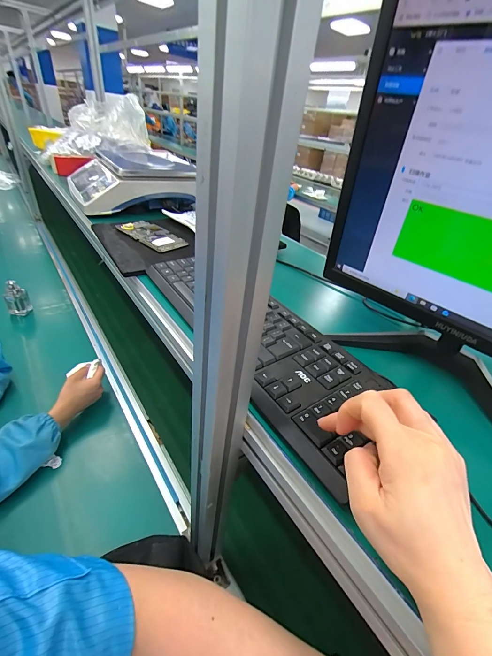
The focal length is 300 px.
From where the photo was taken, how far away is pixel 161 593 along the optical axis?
25.9cm

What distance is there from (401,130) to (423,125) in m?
0.021

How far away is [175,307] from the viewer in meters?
0.419

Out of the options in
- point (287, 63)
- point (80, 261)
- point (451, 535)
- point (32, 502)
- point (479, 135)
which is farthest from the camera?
point (80, 261)

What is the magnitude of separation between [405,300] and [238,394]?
0.828ft

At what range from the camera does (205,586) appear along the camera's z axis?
0.897 ft

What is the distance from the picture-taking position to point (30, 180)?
1370 mm

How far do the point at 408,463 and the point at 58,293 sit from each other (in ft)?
4.093

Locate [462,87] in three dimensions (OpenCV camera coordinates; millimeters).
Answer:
(182, -203, 251)

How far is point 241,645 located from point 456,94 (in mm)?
487

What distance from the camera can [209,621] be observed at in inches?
9.67

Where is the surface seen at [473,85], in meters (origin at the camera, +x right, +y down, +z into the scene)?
(0.188, -0.200, 0.246)

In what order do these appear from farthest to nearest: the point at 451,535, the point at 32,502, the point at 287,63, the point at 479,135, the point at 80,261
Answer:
1. the point at 80,261
2. the point at 32,502
3. the point at 479,135
4. the point at 451,535
5. the point at 287,63

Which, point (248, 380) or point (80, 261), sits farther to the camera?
point (80, 261)

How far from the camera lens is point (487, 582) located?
159 mm

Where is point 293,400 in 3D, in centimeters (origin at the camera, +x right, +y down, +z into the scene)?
(4.7, 7.1, 29.4)

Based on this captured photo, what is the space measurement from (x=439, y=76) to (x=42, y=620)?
1.710 feet

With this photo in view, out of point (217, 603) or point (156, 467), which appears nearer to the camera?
point (217, 603)

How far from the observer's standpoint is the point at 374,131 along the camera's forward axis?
31.5cm

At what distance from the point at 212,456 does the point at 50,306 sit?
3.472 feet

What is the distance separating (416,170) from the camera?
11.86 inches

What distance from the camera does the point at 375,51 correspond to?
0.279 m

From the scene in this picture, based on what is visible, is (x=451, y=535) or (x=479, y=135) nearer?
(x=451, y=535)
